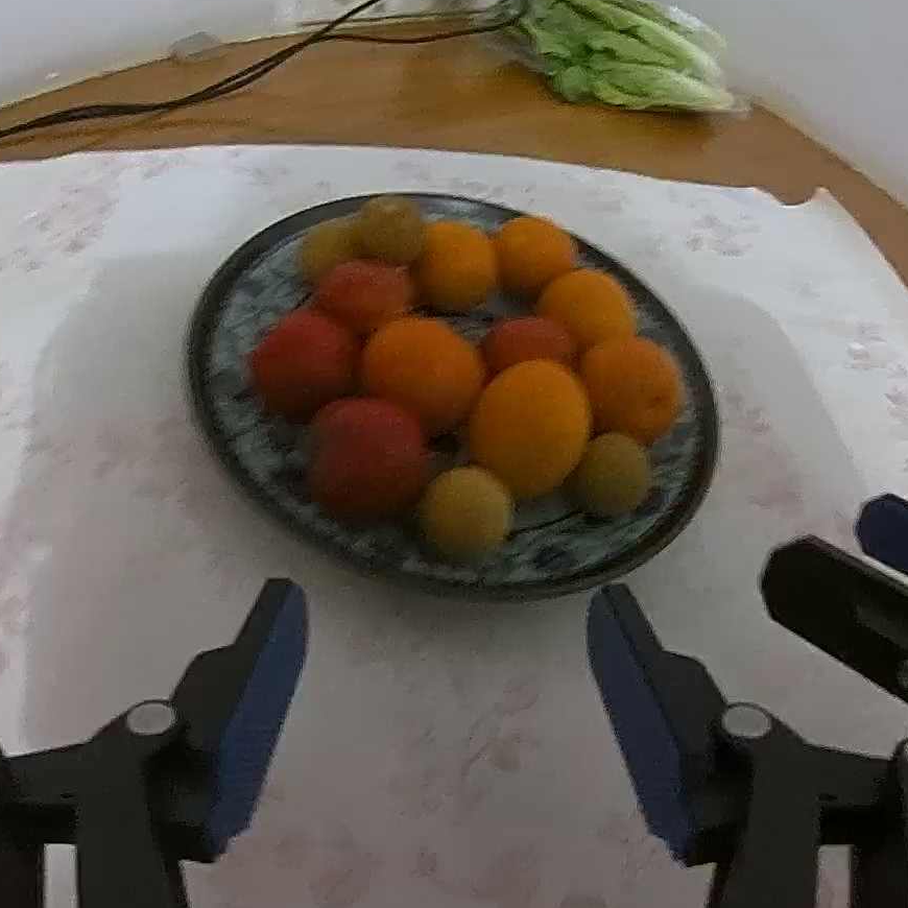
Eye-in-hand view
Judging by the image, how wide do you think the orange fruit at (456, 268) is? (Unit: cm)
2.9 centimeters
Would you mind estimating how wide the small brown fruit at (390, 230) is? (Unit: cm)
2.2 centimeters
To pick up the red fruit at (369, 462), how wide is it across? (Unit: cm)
2.8 centimeters
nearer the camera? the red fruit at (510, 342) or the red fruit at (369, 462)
The red fruit at (369, 462)
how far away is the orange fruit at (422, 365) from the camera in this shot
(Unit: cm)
17.1 centimeters
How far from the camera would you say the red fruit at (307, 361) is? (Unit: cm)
17.2 centimeters
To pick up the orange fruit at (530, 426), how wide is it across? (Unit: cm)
3.1 centimeters
